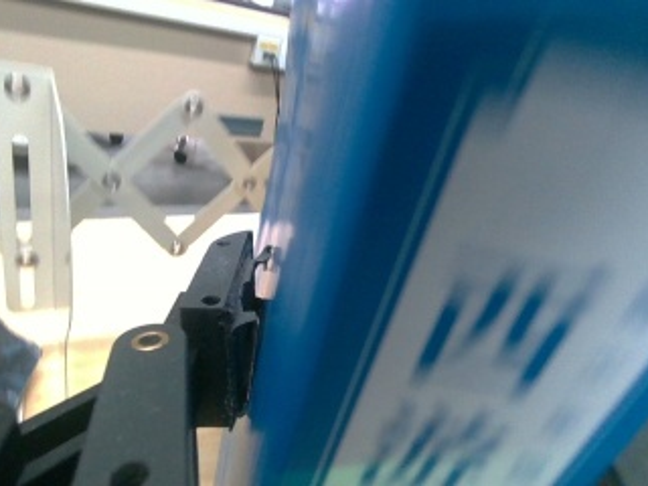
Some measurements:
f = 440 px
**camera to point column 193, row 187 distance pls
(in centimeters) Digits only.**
191.7

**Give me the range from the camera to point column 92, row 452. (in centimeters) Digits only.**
5.0

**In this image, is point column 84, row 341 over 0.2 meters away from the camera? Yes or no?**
Yes.

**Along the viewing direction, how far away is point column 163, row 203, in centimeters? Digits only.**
171.7

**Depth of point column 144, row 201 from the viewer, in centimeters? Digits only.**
23.7

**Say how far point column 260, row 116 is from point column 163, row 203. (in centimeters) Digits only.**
53.3

